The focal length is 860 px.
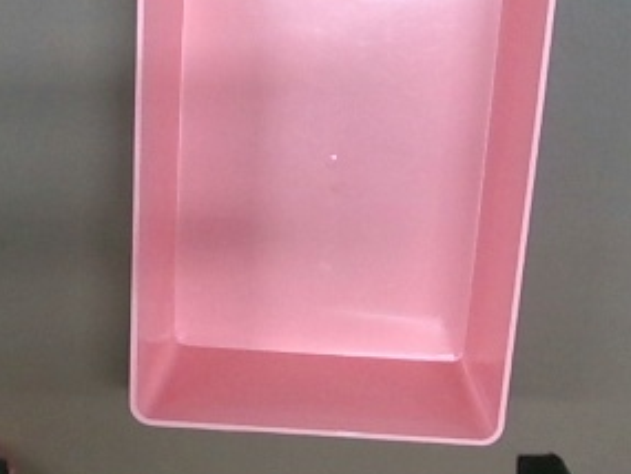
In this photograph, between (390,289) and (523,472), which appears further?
(390,289)

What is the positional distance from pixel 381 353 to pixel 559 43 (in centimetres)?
26.2

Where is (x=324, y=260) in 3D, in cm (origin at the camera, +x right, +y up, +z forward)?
(0.7, -1.6, 63.6)

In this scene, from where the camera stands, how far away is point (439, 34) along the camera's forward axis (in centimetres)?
58.3

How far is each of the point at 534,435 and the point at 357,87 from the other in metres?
0.303

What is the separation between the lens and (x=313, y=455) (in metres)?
0.685

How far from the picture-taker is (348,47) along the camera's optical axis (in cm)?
58.7

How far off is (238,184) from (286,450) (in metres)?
0.215

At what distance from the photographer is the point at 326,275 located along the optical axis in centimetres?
64.0

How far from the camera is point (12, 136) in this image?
0.611 meters

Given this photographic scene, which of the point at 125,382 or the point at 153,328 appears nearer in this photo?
the point at 153,328

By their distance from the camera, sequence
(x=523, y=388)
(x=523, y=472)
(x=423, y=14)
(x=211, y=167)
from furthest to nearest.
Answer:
(x=523, y=388) > (x=211, y=167) > (x=423, y=14) > (x=523, y=472)

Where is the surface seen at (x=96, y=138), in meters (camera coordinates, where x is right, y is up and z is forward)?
(-0.157, 0.071, 0.611)

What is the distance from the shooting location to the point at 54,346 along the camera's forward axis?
0.661 m

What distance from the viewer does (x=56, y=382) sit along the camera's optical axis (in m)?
0.670

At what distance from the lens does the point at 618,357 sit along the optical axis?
65.4cm

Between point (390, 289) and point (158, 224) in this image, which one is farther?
point (390, 289)

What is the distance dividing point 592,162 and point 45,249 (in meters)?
0.403

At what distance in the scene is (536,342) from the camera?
0.651 metres

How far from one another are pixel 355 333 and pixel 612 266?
196 mm

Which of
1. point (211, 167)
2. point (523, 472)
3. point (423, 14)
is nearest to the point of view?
point (523, 472)

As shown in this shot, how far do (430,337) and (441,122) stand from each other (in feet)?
0.538

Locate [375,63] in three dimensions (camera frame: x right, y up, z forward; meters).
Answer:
(0.042, 0.121, 0.590)
